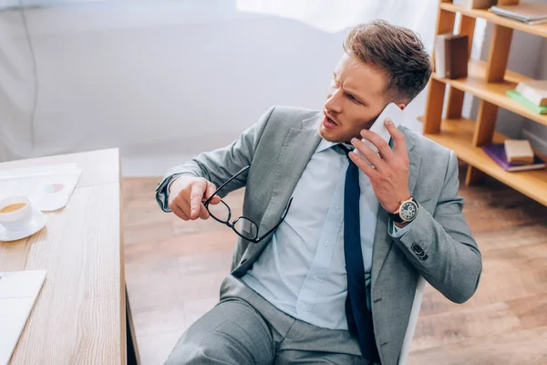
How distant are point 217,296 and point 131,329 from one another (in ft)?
2.00

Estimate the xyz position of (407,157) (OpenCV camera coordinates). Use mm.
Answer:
(301, -56, 1185)

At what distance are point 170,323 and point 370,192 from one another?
1026 millimetres

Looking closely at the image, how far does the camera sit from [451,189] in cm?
127

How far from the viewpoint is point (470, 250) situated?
4.00 ft

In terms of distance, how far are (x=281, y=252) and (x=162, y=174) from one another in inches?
69.7

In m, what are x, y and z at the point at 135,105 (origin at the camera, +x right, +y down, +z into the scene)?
(-0.75, -0.42, 2.86)

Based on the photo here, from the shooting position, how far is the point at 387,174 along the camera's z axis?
112cm

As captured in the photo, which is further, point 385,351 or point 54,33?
point 54,33

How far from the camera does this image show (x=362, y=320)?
1238 millimetres

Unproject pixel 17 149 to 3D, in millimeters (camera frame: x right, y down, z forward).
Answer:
(-1361, -177, 2818)

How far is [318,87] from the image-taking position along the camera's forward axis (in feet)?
9.89

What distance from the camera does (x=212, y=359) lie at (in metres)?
1.10

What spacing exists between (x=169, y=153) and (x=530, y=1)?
2.09 meters

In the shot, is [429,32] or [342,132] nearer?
[342,132]

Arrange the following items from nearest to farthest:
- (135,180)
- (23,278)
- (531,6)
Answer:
(23,278) → (531,6) → (135,180)

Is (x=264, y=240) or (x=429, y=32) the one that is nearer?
(x=264, y=240)

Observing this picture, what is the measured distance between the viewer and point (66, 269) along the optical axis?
43.8 inches

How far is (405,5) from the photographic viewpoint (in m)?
2.84

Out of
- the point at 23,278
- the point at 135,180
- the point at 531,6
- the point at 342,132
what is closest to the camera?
the point at 23,278

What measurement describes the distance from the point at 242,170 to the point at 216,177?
0.15 metres

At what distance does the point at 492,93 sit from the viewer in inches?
98.2

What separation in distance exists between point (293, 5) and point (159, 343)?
1757 millimetres
